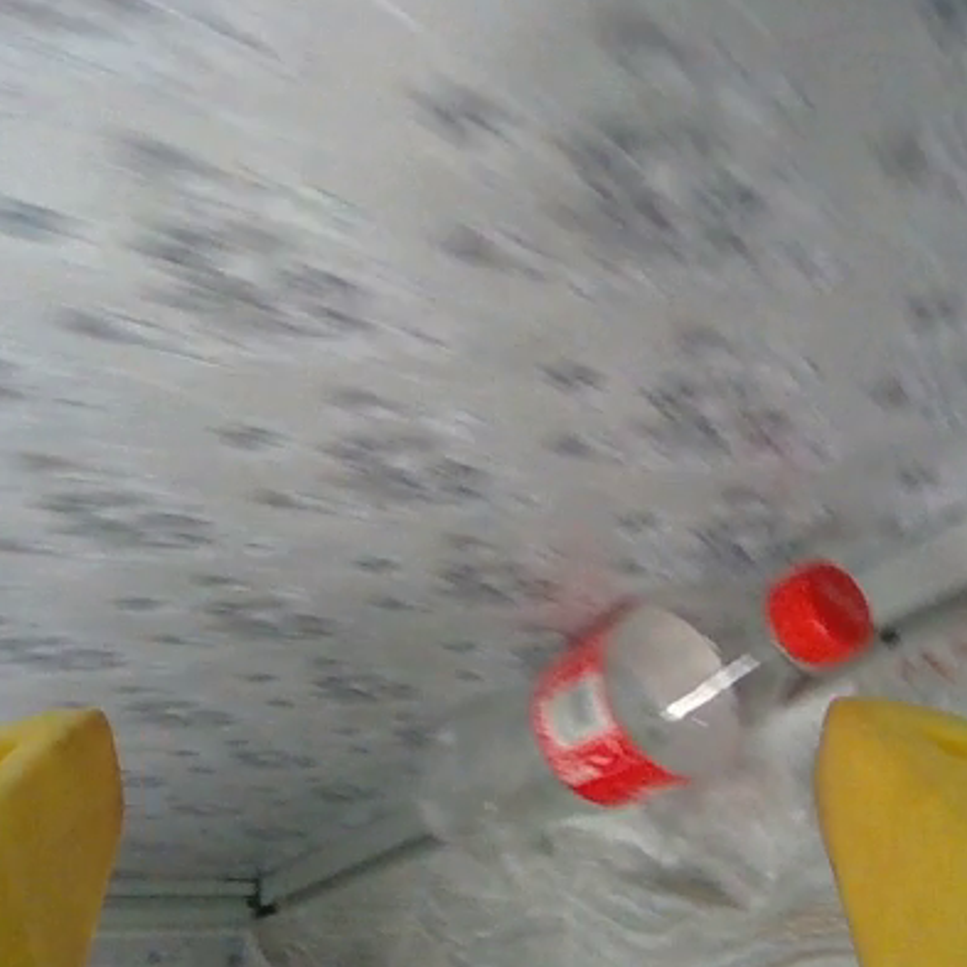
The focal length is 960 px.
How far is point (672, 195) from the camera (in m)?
0.19
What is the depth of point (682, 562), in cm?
33.5
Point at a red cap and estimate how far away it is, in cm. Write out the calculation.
Position in the image: (818, 608)
Opposite edges: (795, 568), (841, 661)
Apparent size = sqrt((841 - 795)**2 + (661 - 568)**2) = 104 px
Physical size ~ 3.0 cm
Depth = focal length * physical size / apparent size = 960 * 3.0 / 104 = 27.7 cm
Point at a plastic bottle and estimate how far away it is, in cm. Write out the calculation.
Position in the image: (643, 707)
Opposite edges: (617, 610), (666, 788)
Apparent size = sqrt((666 - 617)**2 + (788 - 610)**2) = 185 px
Physical size ~ 6.4 cm
Depth = focal length * physical size / apparent size = 960 * 6.4 / 185 = 33.2 cm
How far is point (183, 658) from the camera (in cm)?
37.8
